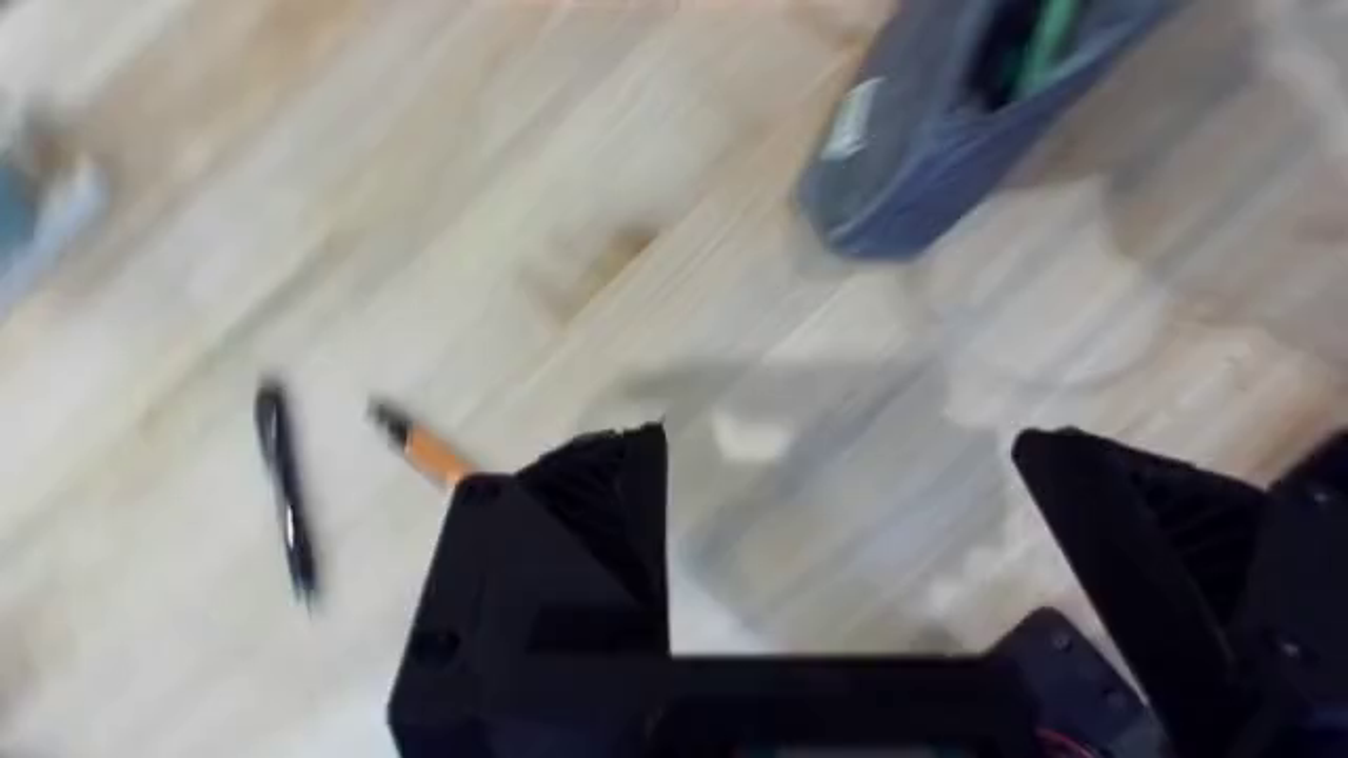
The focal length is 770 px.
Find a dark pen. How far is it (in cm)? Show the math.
Position in the image: (268, 409)
Edge pixels: (265, 382), (306, 604)
Span in pixels = sqrt((306 - 265)^2 + (604 - 382)^2) = 226 px
Physical span: about 13.0 cm
Distance = focal length * physical span / span in pixels = 770 * 13.0 / 226 = 44.3 cm
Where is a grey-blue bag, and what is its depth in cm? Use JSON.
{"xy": [929, 137], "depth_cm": 33.5}
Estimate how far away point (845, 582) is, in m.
0.414
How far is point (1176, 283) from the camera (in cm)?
40.5
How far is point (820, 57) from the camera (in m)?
0.433
